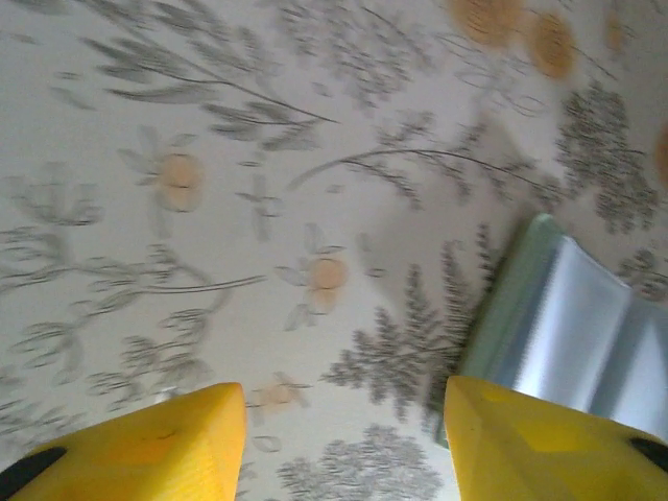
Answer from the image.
Report the depth value at pixel <433, 192>. Answer in millimeters. Number only. -> 159
At what distance from the camera does pixel <213, 357> appear? Answer in millimeters. Number only. -> 129
what is distance of pixel <76, 183> to the camera
Answer in millimeters. Number only. -> 113
Find the distance between pixel <206, 206> and the camera. Answer in millimeters. Number only. -> 126
Given 300 millimetres, is pixel <306, 53> nearer the camera than that? -> Yes.
How far away does pixel <262, 314> sit from the point where this was shot? Answer in millimeters. Number only. -> 135
So how far away from us is pixel <119, 231> in this picture? Answer in millimeters. Number only. -> 117
Give the 3D distance separating pixel <306, 53> and pixel <206, 206>. Answer in millimeters. Number only. -> 62
